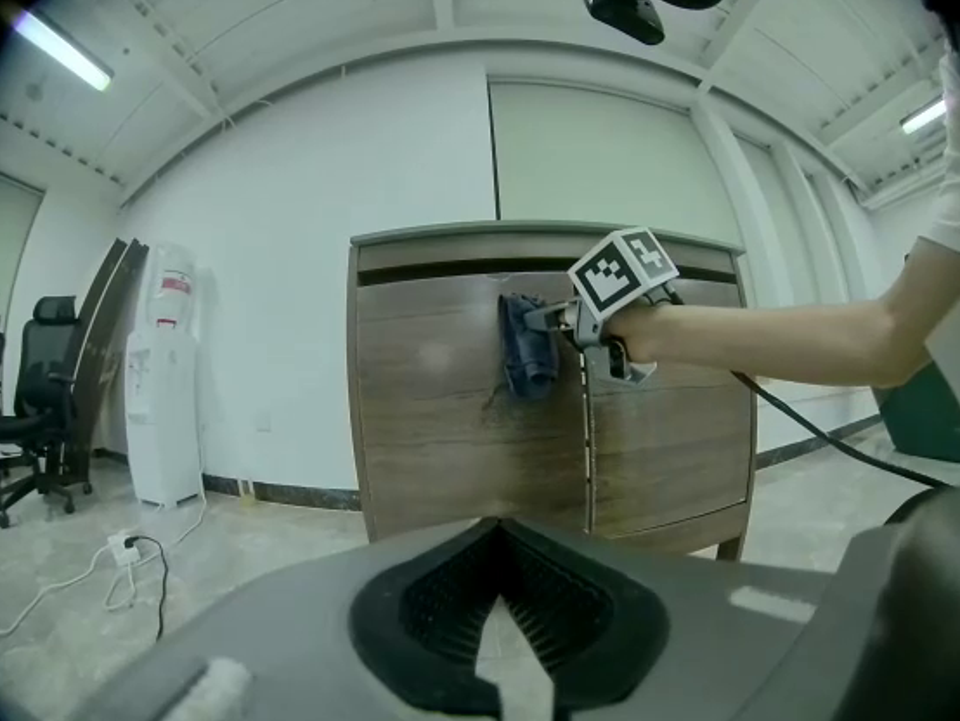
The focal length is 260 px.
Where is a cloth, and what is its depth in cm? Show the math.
Location: (527, 340)
Opposite edges: (526, 295), (533, 397)
Apparent size = sqrt((533 - 526)**2 + (397 - 295)**2) = 102 px
True size ~ 15.0 cm
Depth = focal length * true size / apparent size = 260 * 15.0 / 102 = 38.2 cm
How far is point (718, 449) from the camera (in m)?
0.390
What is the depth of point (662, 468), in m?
0.393
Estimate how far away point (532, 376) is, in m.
0.375
